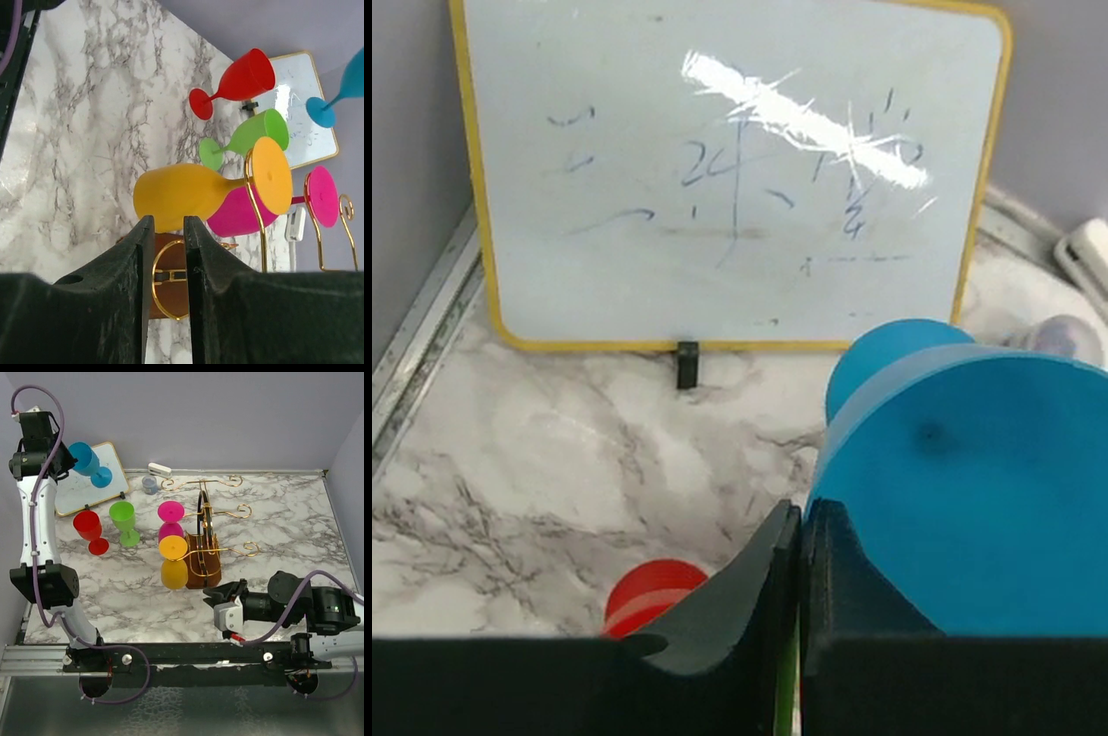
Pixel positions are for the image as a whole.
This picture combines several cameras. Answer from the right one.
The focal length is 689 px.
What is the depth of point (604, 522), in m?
0.443
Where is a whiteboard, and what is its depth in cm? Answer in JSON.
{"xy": [728, 175], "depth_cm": 39.7}
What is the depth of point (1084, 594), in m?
0.171
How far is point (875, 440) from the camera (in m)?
0.194
